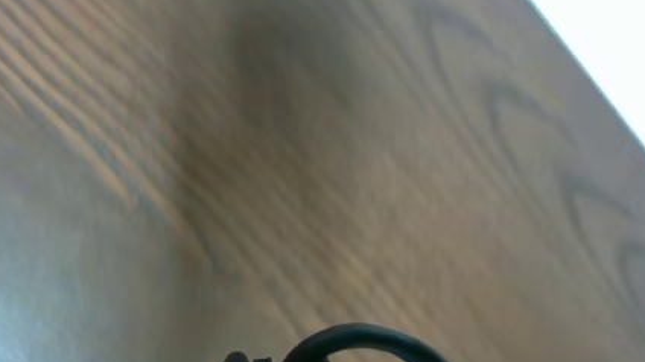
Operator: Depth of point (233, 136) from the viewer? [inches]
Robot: 12.0 inches.
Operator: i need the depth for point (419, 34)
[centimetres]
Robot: 38.4 centimetres.
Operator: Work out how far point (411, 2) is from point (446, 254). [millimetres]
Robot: 190 millimetres.
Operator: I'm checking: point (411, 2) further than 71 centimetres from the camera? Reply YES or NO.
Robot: NO.
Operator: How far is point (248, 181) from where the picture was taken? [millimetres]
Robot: 307 millimetres.
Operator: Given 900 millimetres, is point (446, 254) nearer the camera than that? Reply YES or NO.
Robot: YES.
